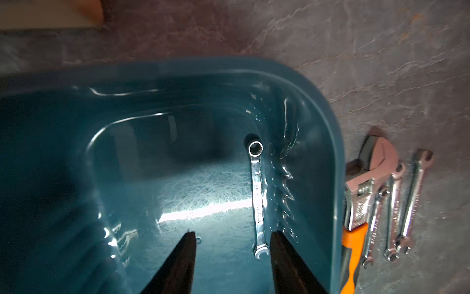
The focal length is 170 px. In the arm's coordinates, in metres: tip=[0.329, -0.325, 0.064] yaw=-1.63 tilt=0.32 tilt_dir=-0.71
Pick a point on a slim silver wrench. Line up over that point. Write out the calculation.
Slim silver wrench: pixel (425, 158)
Where the gripper would land: (222, 197)
Error right in the image ≈ 0.218 m
Error up in the image ≈ 0.018 m
Image right, in the arm's axes = (cos(yaw), sin(yaw)) = (cos(-1.63), sin(-1.63)) = (-0.059, -0.998)
Image up, in the arm's axes = (-sin(yaw), cos(yaw)) = (0.998, -0.059)
Move = error right × image right + error up × image up = 0.218 × (-0.059, -0.998) + 0.018 × (0.998, -0.059) = (0.005, -0.219) m
Target = tip + move = (0.329, -0.325) + (0.005, -0.219) = (0.334, -0.544) m
Distance to move = √(0.005² + (-0.219)²) = 0.219 m
Lined up before moving (within 0.02 m)? 0.219 ≥ 0.02, so no
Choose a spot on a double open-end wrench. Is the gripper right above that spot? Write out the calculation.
Double open-end wrench: pixel (390, 253)
Where the gripper would land: (222, 197)
Error right in the image ≈ 0.206 m
Error up in the image ≈ -0.096 m
Image right, in the arm's axes = (cos(yaw), sin(yaw)) = (cos(-1.63), sin(-1.63)) = (-0.059, -0.998)
Image up, in the arm's axes = (-sin(yaw), cos(yaw)) = (0.998, -0.059)
Move = error right × image right + error up × image up = 0.206 × (-0.059, -0.998) + (-0.096) × (0.998, -0.059) = (-0.108, -0.200) m
Target = tip + move = (0.329, -0.325) + (-0.108, -0.200) = (0.221, -0.525) m
Distance to move = √((-0.108)² + (-0.200)²) = 0.227 m
Lined up (within 0.02 m)? 0.227 ≥ 0.02, so no
